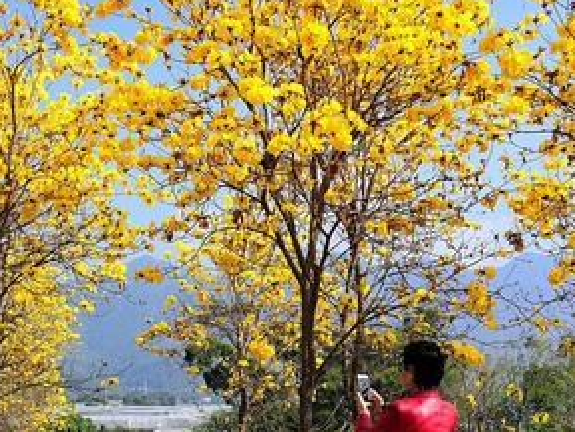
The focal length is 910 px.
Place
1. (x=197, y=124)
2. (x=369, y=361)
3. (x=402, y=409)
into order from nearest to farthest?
(x=402, y=409) → (x=197, y=124) → (x=369, y=361)

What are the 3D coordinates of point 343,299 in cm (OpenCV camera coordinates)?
(42, 64, 727)

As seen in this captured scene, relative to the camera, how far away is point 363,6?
19.5ft

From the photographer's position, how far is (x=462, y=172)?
22.9ft

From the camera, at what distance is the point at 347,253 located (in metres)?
7.28

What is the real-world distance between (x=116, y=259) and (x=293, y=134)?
3087 mm

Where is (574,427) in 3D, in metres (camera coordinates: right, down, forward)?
(2.30, 1.70, 7.88)

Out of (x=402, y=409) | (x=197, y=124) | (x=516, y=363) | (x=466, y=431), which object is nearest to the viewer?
(x=402, y=409)

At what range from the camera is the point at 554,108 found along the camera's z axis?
634 cm

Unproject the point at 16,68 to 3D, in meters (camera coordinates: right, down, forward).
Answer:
(-2.32, -1.26, 7.59)

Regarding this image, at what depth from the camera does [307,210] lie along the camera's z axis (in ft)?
21.7

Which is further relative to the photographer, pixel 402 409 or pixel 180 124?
pixel 180 124

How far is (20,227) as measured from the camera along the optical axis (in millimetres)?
8178

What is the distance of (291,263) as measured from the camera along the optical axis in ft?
21.6

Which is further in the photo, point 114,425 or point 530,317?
point 114,425

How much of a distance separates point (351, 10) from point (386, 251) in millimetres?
1986

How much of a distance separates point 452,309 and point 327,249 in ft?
4.05

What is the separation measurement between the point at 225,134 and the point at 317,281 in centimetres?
123

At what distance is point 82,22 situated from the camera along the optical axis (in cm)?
760

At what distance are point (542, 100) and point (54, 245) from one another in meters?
4.49

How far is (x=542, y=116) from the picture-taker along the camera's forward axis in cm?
632

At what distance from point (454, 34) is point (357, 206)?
1411mm

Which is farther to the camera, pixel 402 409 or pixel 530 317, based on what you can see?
pixel 530 317
